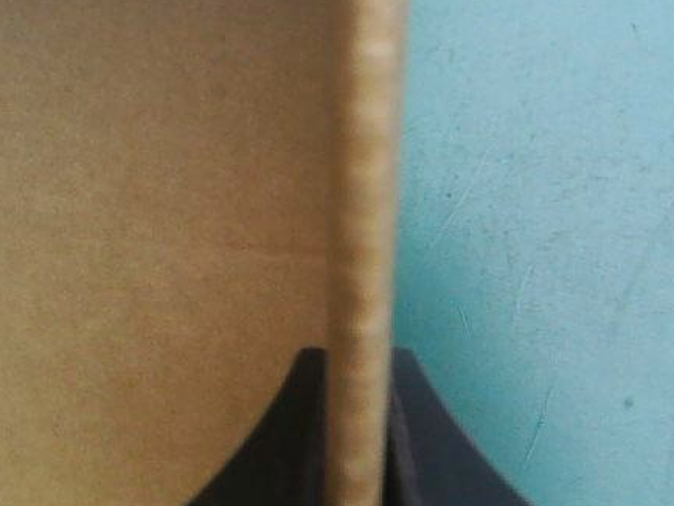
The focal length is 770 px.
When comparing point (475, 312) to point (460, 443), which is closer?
point (460, 443)

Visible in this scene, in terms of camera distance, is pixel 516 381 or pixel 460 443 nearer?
pixel 460 443

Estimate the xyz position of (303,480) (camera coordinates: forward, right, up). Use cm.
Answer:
(8.4, -0.4, -2.4)

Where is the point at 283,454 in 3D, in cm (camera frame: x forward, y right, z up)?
(8.9, -0.6, -2.3)

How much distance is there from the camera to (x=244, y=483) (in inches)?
3.27

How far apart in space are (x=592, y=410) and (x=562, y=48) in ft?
0.54

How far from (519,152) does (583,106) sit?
0.04 metres

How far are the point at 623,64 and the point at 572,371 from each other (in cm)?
14.2

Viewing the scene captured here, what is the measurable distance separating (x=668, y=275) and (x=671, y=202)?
0.03m

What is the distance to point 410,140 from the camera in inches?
14.23

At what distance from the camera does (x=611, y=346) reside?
33.0 cm

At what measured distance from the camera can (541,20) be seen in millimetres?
360

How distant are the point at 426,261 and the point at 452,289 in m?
0.02

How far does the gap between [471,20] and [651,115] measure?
0.10 m

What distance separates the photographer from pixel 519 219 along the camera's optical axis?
1.135 ft

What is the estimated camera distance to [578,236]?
1.115ft

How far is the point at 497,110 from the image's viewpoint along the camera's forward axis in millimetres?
356

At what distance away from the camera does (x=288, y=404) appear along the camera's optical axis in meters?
0.10

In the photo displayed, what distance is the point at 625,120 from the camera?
34.5 cm

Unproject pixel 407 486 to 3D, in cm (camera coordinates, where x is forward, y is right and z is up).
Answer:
(8.4, 0.8, -2.5)
